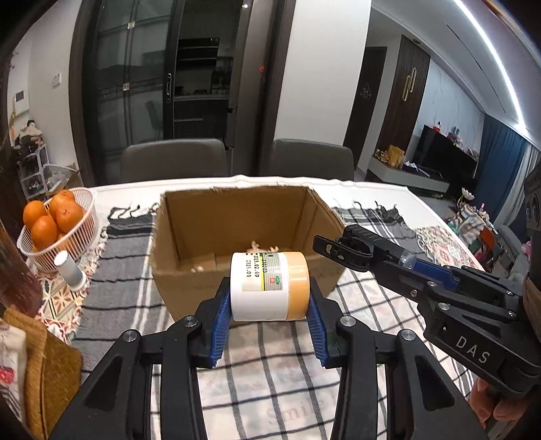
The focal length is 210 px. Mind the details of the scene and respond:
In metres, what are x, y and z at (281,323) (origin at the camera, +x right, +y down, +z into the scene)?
(0.021, 0.144, 0.301)

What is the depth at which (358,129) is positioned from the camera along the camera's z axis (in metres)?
2.74

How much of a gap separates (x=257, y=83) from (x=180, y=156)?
43.69 inches

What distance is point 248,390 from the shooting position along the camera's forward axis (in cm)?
21.4

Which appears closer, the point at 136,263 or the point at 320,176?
the point at 136,263

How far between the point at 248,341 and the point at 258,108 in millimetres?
1574

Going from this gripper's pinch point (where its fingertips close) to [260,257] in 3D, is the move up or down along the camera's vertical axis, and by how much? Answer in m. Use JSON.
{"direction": "up", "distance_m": 0.021}

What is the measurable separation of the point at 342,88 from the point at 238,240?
147.4 centimetres

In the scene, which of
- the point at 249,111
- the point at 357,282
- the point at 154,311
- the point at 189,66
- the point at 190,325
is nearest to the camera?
the point at 190,325

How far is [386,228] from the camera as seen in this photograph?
1.777ft

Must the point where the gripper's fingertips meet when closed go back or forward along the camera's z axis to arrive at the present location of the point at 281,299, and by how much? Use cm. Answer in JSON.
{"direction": "back", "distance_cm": 3.5}

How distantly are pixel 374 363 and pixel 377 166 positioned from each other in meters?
2.89

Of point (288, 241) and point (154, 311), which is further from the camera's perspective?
point (288, 241)

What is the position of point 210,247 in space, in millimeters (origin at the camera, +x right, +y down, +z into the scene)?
(-101, 31, 358)

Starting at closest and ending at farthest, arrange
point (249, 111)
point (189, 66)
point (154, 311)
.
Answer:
point (154, 311) < point (249, 111) < point (189, 66)

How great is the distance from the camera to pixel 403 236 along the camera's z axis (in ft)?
1.70

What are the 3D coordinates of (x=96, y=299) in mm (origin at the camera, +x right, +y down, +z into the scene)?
(-303, 122, 258)

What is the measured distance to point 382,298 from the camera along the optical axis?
35.3 centimetres

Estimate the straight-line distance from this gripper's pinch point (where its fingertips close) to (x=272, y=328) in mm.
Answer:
198

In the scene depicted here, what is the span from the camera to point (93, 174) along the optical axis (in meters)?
1.23

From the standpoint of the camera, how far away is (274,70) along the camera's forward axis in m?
1.05

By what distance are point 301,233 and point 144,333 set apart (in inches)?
12.34

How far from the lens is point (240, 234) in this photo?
1.177 ft

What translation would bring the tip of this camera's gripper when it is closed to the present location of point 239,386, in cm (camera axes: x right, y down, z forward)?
(-3.7, 17.1, 8.7)

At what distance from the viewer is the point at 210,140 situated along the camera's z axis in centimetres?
60.1

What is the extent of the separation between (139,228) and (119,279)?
0.474 feet

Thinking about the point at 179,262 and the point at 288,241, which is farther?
the point at 288,241
